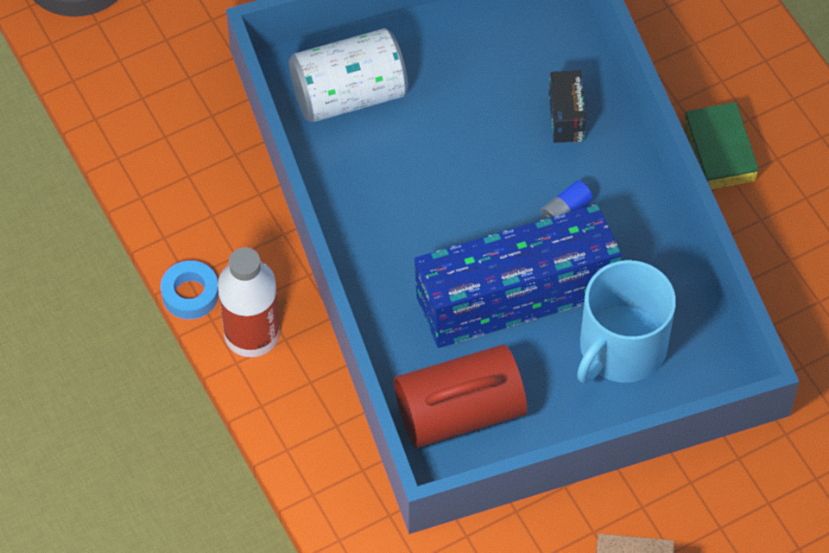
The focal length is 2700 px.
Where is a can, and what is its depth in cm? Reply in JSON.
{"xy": [348, 75], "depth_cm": 279.7}
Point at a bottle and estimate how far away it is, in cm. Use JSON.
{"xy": [249, 304], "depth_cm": 262.4}
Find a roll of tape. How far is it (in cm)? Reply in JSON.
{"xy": [186, 275], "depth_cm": 274.7}
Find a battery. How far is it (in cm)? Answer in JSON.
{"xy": [567, 200], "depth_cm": 277.3}
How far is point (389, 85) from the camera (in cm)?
281.3
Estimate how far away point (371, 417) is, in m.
2.639
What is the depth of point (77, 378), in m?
3.465
